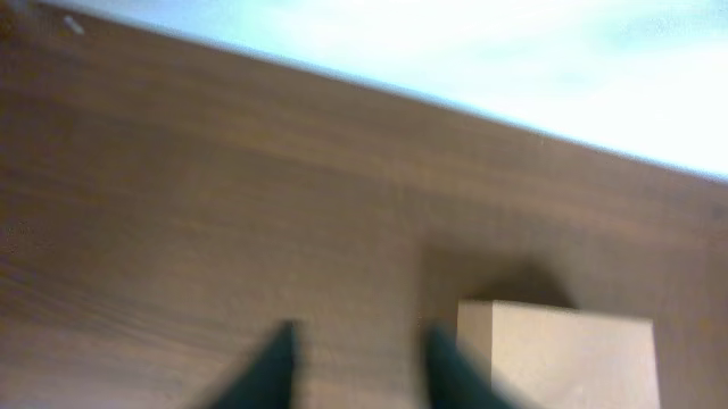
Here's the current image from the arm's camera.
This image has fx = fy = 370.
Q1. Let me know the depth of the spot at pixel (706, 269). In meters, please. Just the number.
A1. 0.569

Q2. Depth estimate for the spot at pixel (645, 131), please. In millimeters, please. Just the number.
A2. 557

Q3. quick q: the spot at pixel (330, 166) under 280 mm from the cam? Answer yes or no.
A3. no

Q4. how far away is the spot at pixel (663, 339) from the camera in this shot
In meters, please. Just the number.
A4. 0.528

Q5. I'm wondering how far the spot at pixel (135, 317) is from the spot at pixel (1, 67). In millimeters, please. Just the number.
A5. 403

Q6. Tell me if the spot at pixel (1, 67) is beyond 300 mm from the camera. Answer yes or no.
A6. yes

